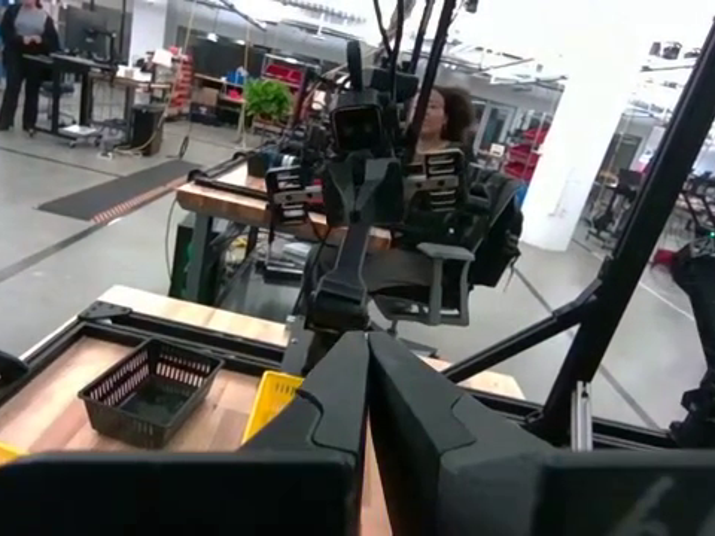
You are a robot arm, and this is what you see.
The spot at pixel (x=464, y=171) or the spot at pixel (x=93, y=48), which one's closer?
The spot at pixel (x=464, y=171)
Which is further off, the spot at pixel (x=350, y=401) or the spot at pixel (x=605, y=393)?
The spot at pixel (x=605, y=393)
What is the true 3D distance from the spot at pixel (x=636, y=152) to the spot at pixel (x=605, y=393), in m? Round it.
3.3 meters
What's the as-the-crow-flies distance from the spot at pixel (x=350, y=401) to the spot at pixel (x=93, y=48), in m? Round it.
5.8 meters
